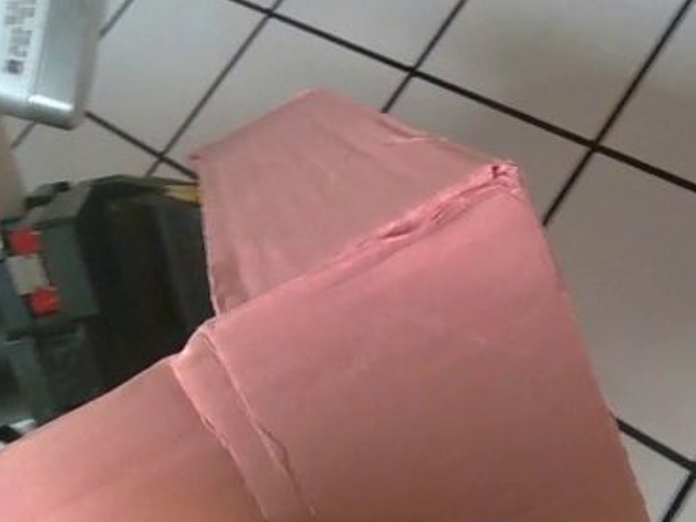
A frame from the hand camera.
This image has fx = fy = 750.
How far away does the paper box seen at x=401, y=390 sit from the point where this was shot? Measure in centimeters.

8.9 centimeters.

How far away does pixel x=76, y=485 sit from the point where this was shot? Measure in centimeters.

9.5 centimeters.

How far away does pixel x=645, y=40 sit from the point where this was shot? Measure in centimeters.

33.4 centimeters.

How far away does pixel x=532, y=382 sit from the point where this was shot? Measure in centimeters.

9.1 centimeters.

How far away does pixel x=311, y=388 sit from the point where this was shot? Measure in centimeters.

8.9 centimeters.

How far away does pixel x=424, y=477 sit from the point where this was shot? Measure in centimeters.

9.2 centimeters.

